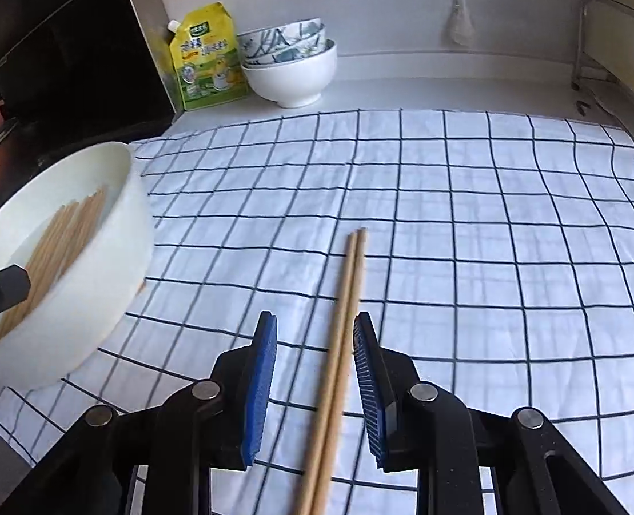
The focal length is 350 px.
What's the z-distance of the yellow pouch near x=204, y=60 from the camera? [mm] Use a full sentence. Measured from the camera, the yellow pouch near x=204, y=60 is 503 millimeters away.
Pick the nearer of point x=70, y=34 and the white basin near x=124, y=209. Use a full sentence. Of point x=70, y=34 and the white basin near x=124, y=209, the shallower in depth is the white basin near x=124, y=209.
Estimate how far the yellow pouch near x=204, y=60 lies from the checked cloth near x=513, y=255 in the physical scene. [mm] Use a full sentence. From the checked cloth near x=513, y=255 to the yellow pouch near x=204, y=60 it is 542 millimeters.
Camera distance of the checked cloth near x=513, y=255? [mm] Use a full sentence. The camera is separated from the checked cloth near x=513, y=255 by 231 millimeters.
What distance is point x=470, y=237 from the camera at? [mm] Use a full sentence. From the viewpoint of this photo, point x=470, y=237 is 250 millimeters away.
